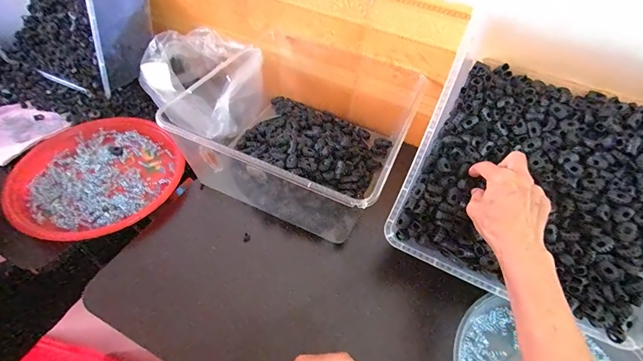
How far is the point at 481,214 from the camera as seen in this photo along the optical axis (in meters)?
0.345

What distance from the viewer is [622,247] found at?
36.0 centimetres

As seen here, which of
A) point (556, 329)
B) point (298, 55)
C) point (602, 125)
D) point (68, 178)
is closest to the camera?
point (556, 329)

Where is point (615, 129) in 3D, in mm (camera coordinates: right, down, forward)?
(363, -63, 398)

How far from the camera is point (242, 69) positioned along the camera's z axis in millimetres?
561

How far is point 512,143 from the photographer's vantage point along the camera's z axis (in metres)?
0.432

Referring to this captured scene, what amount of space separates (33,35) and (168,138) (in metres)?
0.400

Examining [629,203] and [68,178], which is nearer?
[629,203]

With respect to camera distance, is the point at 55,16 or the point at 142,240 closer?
the point at 142,240

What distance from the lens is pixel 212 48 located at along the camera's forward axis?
2.057 ft

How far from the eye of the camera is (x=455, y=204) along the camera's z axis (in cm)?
40.2

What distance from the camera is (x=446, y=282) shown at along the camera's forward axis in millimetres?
484

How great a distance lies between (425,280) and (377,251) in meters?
0.084

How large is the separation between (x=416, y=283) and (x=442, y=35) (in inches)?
14.74

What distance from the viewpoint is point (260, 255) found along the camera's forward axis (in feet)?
1.613

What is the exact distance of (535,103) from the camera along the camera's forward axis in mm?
439

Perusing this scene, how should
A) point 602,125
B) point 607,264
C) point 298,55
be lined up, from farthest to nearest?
point 298,55 > point 602,125 > point 607,264

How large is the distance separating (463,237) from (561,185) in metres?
0.140

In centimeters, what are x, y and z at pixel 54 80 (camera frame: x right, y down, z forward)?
(-52.7, -19.7, 63.5)

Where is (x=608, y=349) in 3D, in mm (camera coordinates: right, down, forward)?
(355, 209, 398)

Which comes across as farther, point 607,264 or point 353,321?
point 353,321

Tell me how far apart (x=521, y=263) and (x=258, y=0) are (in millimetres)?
583

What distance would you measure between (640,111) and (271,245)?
52.0 cm
